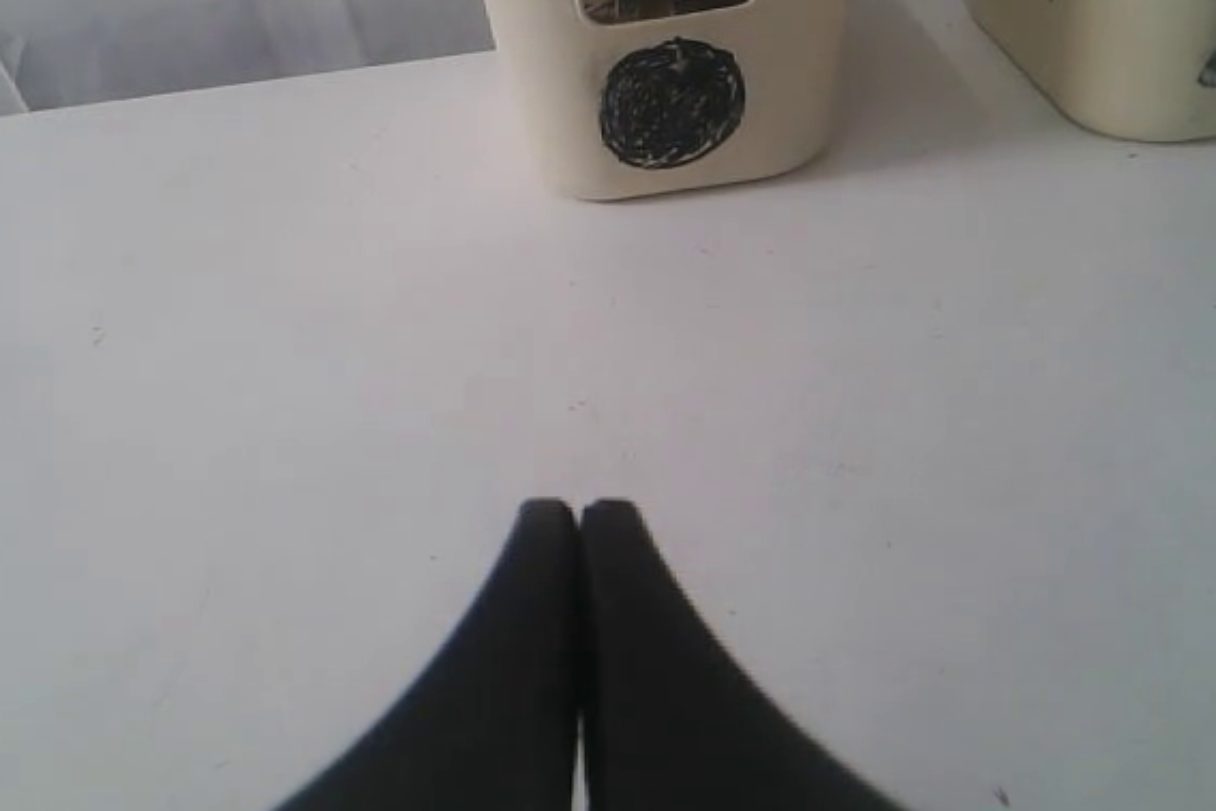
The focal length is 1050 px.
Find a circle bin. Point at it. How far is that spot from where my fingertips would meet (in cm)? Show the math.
Where the fingertips would meet: pixel (579, 575), depth ≈ 12.0 cm
Circle bin: pixel (669, 31), depth ≈ 45.1 cm
Forward = object depth - fingertip depth = 45.1 - 12.0 = 33.1 cm
Right of the fingertips ≈ 4.3 cm
Down from the fingertips ≈ -14.5 cm
Distance = sqrt(forward^2 + right^2 + down^2) = sqrt(33.1^2 + 4.3^2 + (-14.5)^2) = 36.4 cm
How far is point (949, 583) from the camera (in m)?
0.305
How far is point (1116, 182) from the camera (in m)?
0.468
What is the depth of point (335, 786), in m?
0.066
